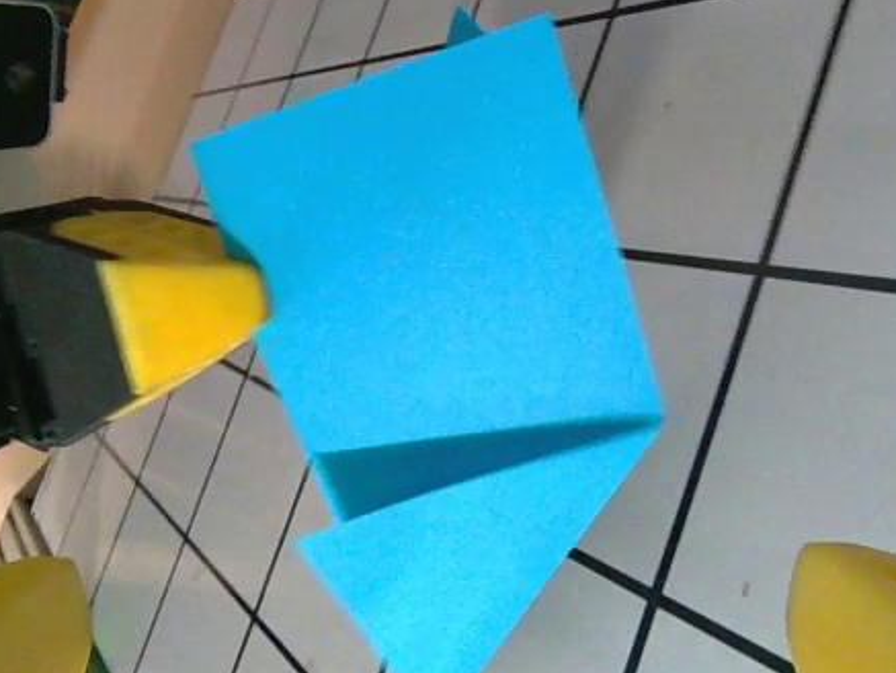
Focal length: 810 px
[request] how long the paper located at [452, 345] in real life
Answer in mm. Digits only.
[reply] 137
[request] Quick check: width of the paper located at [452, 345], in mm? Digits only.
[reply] 92
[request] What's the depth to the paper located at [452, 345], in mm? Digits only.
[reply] 191
